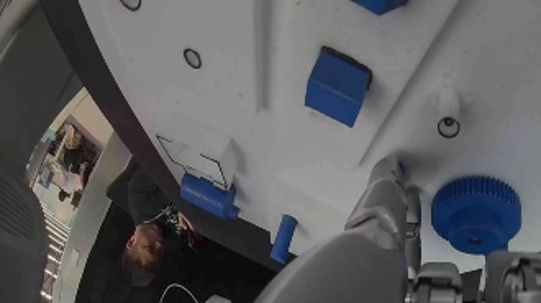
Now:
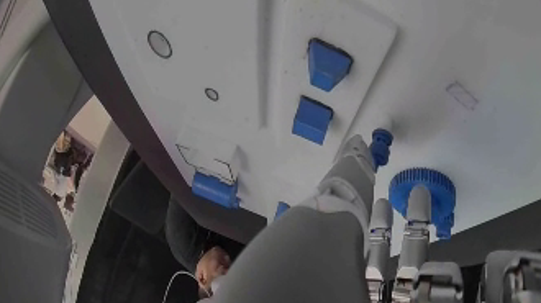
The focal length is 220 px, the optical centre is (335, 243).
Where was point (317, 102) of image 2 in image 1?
[347, 58]
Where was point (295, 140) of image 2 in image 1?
[310, 121]
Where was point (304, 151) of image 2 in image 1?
[322, 143]
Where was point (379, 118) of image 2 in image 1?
[441, 94]
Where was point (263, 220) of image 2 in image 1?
[265, 234]
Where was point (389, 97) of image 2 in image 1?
[462, 59]
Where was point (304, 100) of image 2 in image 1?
[326, 54]
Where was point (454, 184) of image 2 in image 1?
[521, 200]
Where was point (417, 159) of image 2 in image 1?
[480, 164]
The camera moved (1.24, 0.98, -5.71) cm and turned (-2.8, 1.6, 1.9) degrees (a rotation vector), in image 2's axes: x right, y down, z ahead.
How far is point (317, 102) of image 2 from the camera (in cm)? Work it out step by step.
Same point in image 1: (347, 58)
Lens distortion: too large to triangulate
Estimated depth: about 12.7 cm
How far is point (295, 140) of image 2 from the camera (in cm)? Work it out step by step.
Same point in image 1: (310, 121)
Lens distortion: too large to triangulate
Estimated depth: about 16.5 cm
